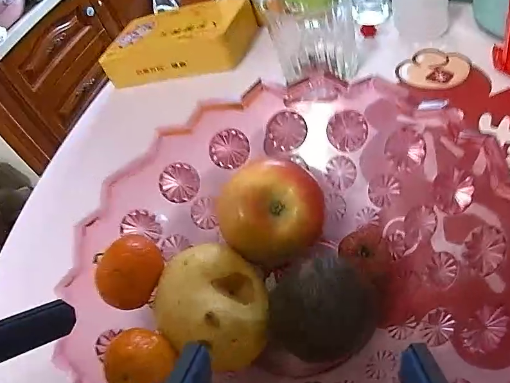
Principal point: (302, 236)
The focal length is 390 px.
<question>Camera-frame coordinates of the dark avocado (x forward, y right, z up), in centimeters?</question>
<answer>[19.1, 0.9, -2.9]</answer>
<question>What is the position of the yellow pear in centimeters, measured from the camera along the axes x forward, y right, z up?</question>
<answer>[18.9, -4.5, -2.8]</answer>
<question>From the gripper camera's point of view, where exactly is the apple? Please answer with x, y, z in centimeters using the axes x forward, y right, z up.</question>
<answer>[22.0, -1.9, 2.0]</answer>
